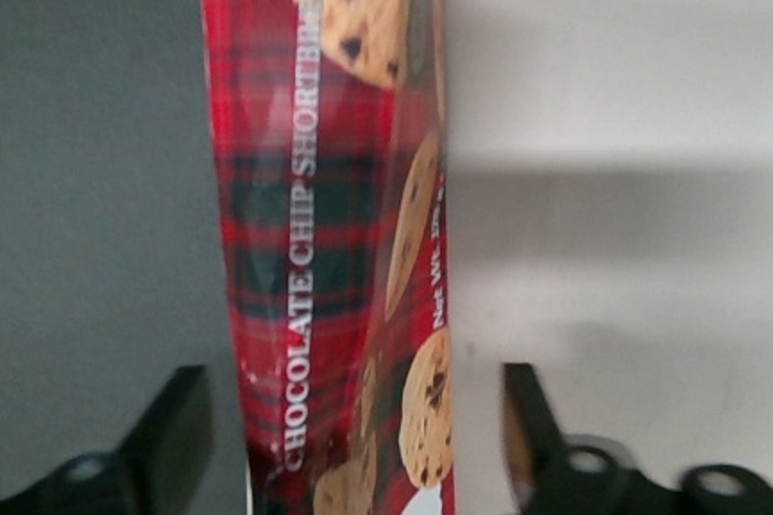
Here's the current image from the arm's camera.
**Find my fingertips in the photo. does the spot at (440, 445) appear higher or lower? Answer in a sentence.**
In the photo, the spot at (440, 445) appears lower than the fingertips.

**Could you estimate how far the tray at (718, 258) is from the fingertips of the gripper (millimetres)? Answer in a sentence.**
The straight-line distance between the gripper tips and the tray at (718, 258) is 120 mm.

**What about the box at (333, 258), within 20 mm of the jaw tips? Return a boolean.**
False

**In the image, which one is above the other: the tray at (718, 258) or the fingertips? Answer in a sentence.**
The tray at (718, 258) appears above the fingertips in the image.

